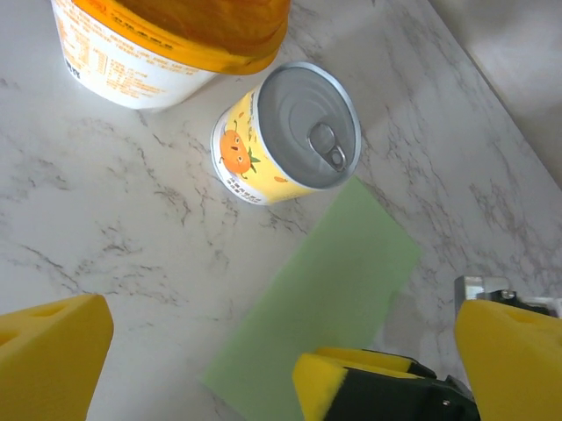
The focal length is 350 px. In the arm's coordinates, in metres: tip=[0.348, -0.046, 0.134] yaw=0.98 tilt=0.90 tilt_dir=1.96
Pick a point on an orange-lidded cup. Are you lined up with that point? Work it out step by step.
Orange-lidded cup: at (167, 39)
Going straight down, the gripper lands at: (158, 294)
Gap right in the picture ≈ -0.032 m (as if seen from straight overhead; perspective puts the point's pixel right of the landing spot)
Gap up in the picture ≈ 0.087 m
Picture right, in the arm's axes = (cos(yaw), sin(yaw)) = (cos(0.98), sin(0.98)) = (0.557, 0.830)
Picture up, in the arm's axes = (-sin(yaw), cos(yaw)) = (-0.830, 0.557)
Move = gap right × picture right + gap up × picture up = -0.032 × (0.557, 0.830) + 0.087 × (-0.830, 0.557) = (-0.090, 0.022) m
Goal = tip + move = (0.348, -0.046) + (-0.090, 0.022) = (0.258, -0.024) m
Distance to move = √((-0.090)² + 0.022²) = 0.093 m
Lined up (within 0.02 m)? 0.093 ≥ 0.02, so no
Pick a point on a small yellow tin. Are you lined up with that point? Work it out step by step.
Small yellow tin: at (285, 132)
Going straight down, the gripper lands at: (158, 294)
Gap right in the picture ≈ 0.042 m
Gap up in the picture ≈ 0.086 m
Picture right, in the arm's axes = (cos(yaw), sin(yaw)) = (cos(0.98), sin(0.98)) = (0.557, 0.830)
Picture up, in the arm's axes = (-sin(yaw), cos(yaw)) = (-0.830, 0.557)
Move = gap right × picture right + gap up × picture up = 0.042 × (0.557, 0.830) + 0.086 × (-0.830, 0.557) = (-0.048, 0.083) m
Goal = tip + move = (0.348, -0.046) + (-0.048, 0.083) = (0.300, 0.037) m
Distance to move = √((-0.048)² + 0.083²) = 0.096 m
Lined up (within 0.02 m)? 0.096 ≥ 0.02, so no
